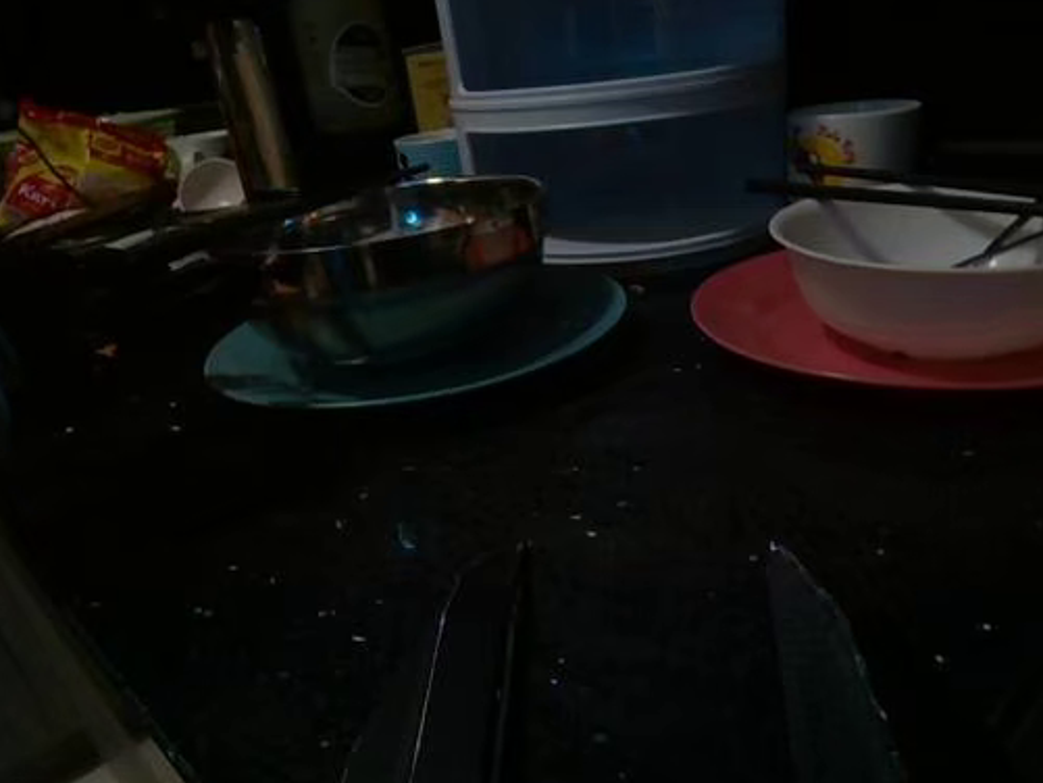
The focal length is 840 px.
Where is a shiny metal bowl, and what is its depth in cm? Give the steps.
Pixel: (390, 273)
Edges: (265, 315), (541, 226)
Size in pixels = sqrt((541 - 265)**2 + (315 - 226)**2) = 290 px
Actual size ~ 13.6 cm
Depth = focal length * actual size / size in pixels = 840 * 13.6 / 290 = 39.4 cm
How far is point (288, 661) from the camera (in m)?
0.241
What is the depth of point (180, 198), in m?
0.956
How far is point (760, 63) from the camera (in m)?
0.531
